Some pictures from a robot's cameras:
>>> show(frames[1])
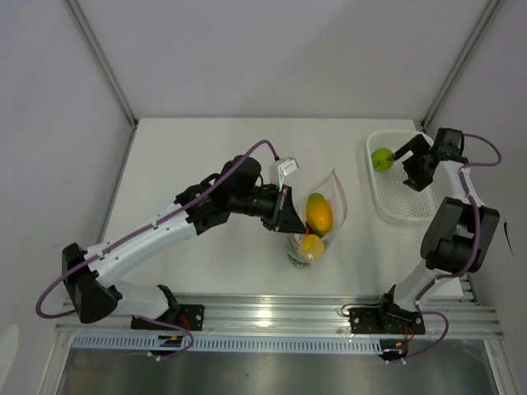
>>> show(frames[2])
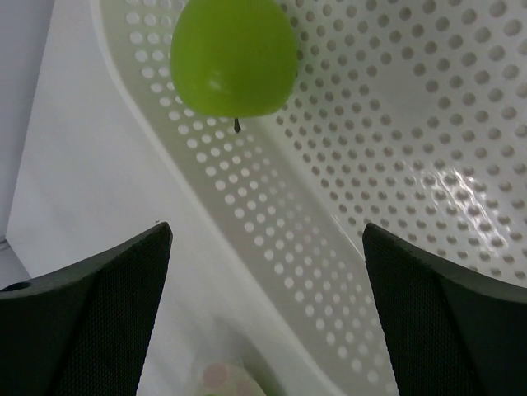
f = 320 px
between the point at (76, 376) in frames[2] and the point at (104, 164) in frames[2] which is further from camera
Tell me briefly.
the point at (104, 164) in frames[2]
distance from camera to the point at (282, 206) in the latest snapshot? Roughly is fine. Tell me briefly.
Its depth is about 25 centimeters.
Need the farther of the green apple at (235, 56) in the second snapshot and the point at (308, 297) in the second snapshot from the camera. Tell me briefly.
That's the point at (308, 297) in the second snapshot.
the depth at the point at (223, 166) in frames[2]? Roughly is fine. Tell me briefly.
Roughly 23 centimeters from the viewpoint.
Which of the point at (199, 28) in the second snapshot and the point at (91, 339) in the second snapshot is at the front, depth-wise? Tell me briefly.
I'd say the point at (91, 339) in the second snapshot.
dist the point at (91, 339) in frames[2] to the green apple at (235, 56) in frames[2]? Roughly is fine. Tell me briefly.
Just about 15 centimeters.
